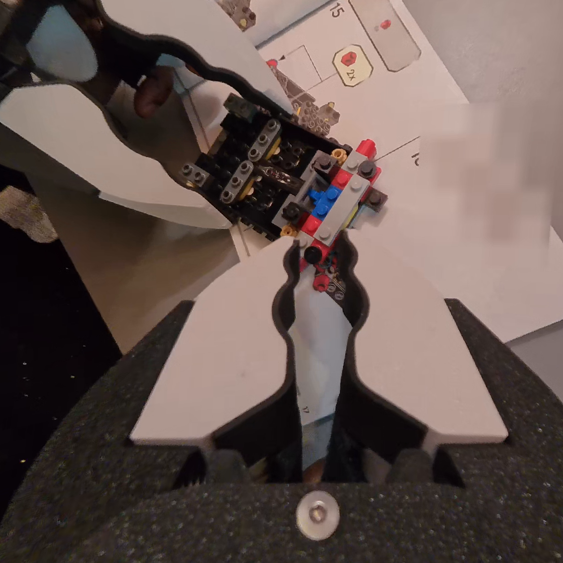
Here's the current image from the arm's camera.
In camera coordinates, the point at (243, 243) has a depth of 18 centimetres.
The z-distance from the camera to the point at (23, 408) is 22 centimetres.
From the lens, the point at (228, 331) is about 9 centimetres away.
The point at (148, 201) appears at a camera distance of 16 centimetres.
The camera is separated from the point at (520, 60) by 14 centimetres.
